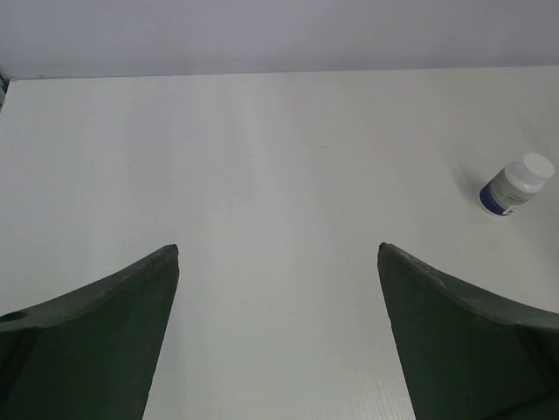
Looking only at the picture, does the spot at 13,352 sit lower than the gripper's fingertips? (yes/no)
yes

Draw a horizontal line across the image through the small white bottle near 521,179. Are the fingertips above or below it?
below

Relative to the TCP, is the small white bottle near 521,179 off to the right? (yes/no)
yes

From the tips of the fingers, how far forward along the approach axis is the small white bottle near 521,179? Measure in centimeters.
21.8 cm

